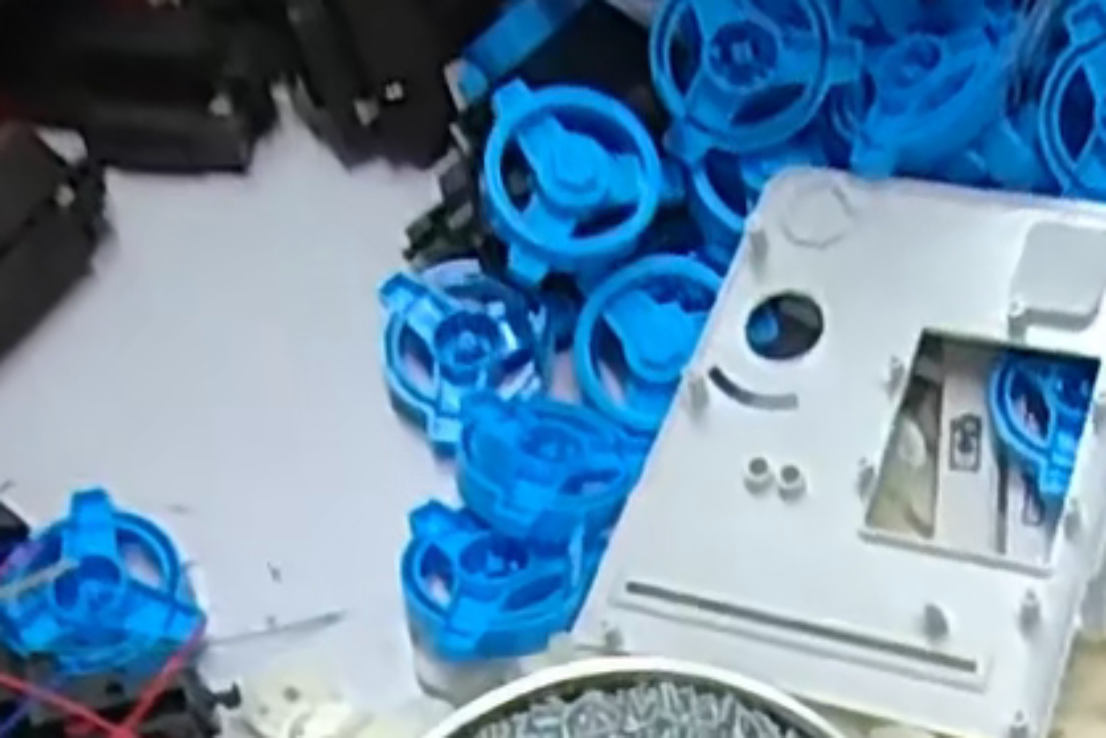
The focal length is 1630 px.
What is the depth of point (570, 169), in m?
0.44
